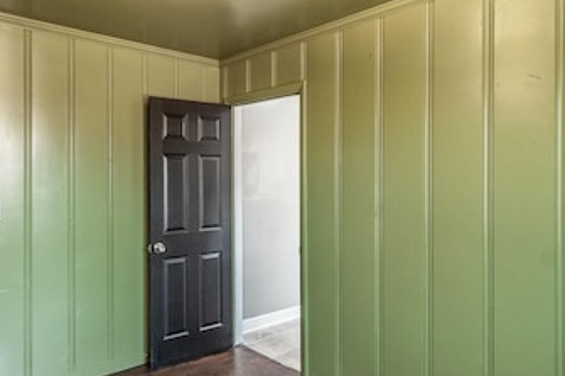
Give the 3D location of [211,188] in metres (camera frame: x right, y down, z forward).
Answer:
(-0.60, 0.00, 3.62)

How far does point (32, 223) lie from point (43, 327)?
2.28 feet

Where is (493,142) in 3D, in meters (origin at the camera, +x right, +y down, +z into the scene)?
(0.98, -0.22, 2.39)

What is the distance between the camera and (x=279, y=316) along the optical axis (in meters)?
4.56

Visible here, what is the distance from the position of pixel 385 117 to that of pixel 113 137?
1.84 meters

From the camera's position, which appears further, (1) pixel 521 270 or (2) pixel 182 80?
(2) pixel 182 80

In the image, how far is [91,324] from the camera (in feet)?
9.85

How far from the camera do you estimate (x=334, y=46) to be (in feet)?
9.82

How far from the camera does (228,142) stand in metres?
3.72

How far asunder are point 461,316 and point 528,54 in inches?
51.2

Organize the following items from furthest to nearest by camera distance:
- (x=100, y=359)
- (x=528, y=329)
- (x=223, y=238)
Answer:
(x=223, y=238)
(x=100, y=359)
(x=528, y=329)

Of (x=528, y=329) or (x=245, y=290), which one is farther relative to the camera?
(x=245, y=290)

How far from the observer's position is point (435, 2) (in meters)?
2.54

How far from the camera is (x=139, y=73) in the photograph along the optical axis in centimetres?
325

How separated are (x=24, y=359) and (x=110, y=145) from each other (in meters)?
1.53

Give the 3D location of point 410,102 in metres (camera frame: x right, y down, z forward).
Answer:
(0.68, -0.48, 2.65)

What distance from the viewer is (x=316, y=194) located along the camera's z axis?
3122 mm

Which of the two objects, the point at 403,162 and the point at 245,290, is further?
the point at 245,290

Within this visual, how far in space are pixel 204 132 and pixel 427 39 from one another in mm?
1733

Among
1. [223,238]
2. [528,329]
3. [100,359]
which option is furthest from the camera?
[223,238]

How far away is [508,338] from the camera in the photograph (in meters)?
2.36

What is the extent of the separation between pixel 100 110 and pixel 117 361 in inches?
72.2

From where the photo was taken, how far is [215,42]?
3314mm
